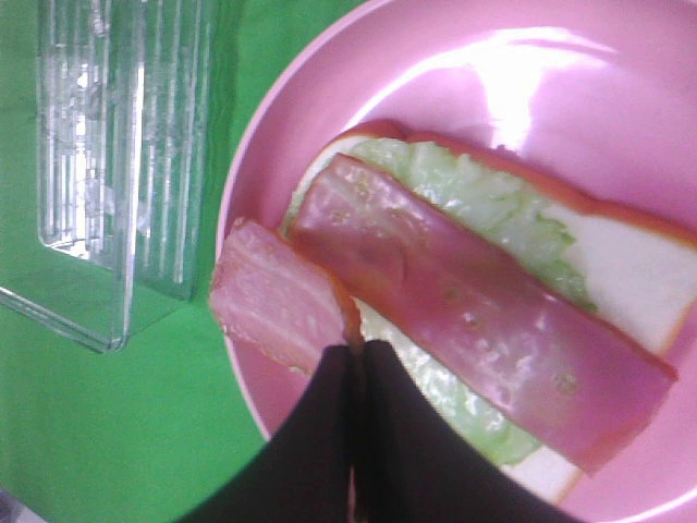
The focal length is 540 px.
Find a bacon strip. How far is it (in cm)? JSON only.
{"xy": [560, 371], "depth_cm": 15.8}
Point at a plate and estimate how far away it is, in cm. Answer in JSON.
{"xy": [586, 93], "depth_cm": 16.4}
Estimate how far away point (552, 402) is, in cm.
16.1
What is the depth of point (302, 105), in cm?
19.2
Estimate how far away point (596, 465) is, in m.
0.163
